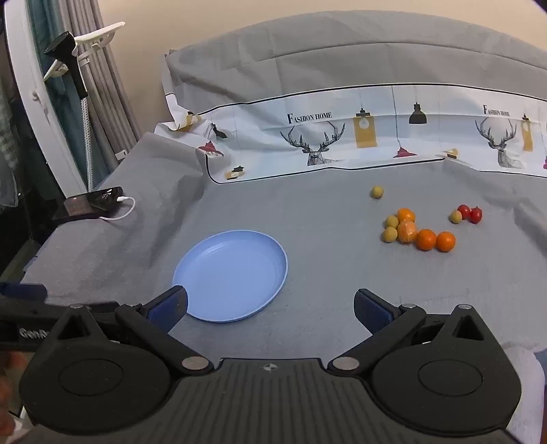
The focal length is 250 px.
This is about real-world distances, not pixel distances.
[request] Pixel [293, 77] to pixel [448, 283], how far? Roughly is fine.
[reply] 25 in
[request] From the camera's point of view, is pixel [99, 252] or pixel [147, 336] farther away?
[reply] pixel [99, 252]
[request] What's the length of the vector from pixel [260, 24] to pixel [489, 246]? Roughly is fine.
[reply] 31 in
